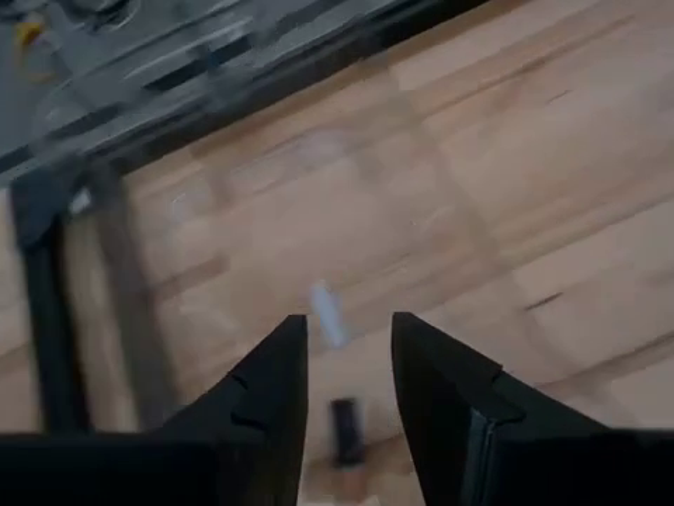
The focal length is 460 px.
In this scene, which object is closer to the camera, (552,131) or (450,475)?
(450,475)

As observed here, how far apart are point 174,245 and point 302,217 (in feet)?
0.284

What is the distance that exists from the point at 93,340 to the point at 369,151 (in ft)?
0.695

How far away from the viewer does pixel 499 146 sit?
0.286 m

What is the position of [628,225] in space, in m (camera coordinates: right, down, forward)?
(0.158, -0.015, 0.259)

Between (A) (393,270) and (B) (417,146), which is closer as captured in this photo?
(A) (393,270)

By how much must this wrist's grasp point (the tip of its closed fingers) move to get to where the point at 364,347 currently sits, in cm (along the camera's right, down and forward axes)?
(1.3, 3.2, 14.2)

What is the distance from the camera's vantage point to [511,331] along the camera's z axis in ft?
0.806

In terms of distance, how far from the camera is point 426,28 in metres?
0.326

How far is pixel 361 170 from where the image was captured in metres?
0.293

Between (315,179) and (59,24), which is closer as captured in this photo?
(315,179)

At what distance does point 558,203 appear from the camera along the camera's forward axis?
0.882ft

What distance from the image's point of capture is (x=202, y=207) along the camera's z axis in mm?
299

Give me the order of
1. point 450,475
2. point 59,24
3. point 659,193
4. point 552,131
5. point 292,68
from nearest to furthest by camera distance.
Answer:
point 450,475 → point 659,193 → point 552,131 → point 292,68 → point 59,24

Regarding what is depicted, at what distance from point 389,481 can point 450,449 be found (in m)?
0.172

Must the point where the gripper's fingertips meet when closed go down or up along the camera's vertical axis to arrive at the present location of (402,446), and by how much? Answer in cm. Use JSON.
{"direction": "down", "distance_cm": 7.7}

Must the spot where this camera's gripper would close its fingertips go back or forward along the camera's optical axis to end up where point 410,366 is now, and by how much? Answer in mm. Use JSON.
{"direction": "back", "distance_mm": 20}

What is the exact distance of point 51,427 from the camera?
0.239 m

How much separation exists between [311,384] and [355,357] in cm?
2.9

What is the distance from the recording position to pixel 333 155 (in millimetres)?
300

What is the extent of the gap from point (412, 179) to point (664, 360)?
15.9 centimetres

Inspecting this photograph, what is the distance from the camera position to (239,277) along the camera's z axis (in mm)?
277

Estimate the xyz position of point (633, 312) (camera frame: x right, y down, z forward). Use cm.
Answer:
(15.0, 3.0, 24.2)

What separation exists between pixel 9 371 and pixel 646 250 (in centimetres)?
38.3

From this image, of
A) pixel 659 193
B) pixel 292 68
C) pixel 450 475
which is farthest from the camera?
pixel 292 68

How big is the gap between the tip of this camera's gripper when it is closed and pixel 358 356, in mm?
146

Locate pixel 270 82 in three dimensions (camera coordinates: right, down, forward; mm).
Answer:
(-47, -118, 313)
